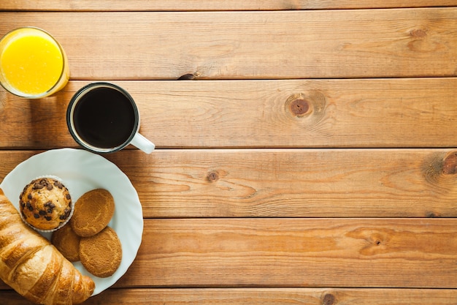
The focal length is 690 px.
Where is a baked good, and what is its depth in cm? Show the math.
Location: (45, 204)
Edges: (30, 182), (61, 226)
Span in pixels = sqrt((61 - 30)**2 + (226 - 182)**2) = 54 px
Real span ~ 6.3 cm
Depth = focal length * real span / span in pixels = 690 * 6.3 / 54 = 80.5 cm
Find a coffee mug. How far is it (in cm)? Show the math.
Location: (105, 119)
Edges: (71, 98), (153, 149)
Span in pixels = sqrt((153 - 71)**2 + (149 - 98)**2) = 97 px
Real span ~ 11.4 cm
Depth = focal length * real span / span in pixels = 690 * 11.4 / 97 = 81.1 cm
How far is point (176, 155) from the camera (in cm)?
86.3
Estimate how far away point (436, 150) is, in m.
0.867
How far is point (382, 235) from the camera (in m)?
0.867
